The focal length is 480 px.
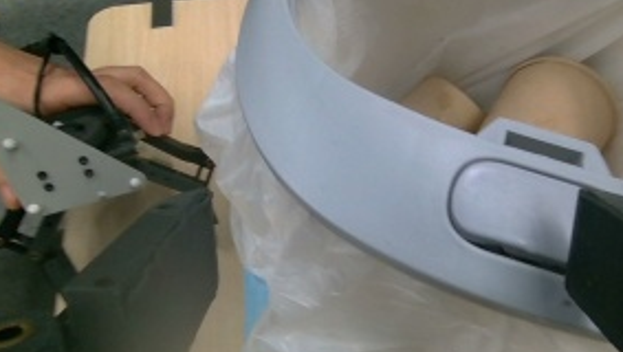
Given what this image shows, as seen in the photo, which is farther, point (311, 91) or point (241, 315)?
point (241, 315)

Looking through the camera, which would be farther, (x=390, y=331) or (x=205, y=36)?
(x=205, y=36)

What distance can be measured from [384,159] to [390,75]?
7.77 inches

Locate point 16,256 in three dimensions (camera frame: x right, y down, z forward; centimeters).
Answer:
(-26.8, 7.4, 45.5)

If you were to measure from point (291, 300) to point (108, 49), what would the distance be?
0.409 metres

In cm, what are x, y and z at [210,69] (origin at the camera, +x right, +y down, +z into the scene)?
(-9.3, -9.9, 45.5)

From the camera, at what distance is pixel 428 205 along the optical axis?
0.107 m

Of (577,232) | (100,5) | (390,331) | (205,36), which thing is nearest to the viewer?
(577,232)

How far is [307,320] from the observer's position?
147 millimetres

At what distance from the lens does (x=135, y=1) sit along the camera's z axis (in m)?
1.440

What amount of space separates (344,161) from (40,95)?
25.9 cm

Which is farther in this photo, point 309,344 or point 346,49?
point 346,49

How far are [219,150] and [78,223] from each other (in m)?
0.283

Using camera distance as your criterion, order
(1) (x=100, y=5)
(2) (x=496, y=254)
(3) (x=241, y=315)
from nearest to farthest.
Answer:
1. (2) (x=496, y=254)
2. (3) (x=241, y=315)
3. (1) (x=100, y=5)

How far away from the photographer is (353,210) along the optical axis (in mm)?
110

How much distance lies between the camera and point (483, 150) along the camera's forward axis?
4.34 inches

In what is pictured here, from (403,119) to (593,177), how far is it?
0.149 ft

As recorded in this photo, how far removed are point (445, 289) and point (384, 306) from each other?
0.033 m

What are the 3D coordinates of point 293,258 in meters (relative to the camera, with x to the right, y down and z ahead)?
(-0.005, 0.023, 0.136)

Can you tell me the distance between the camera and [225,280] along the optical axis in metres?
0.358

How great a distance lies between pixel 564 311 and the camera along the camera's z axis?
0.097 m

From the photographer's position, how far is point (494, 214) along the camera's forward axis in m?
0.104

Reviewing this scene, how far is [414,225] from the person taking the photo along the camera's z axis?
0.106m
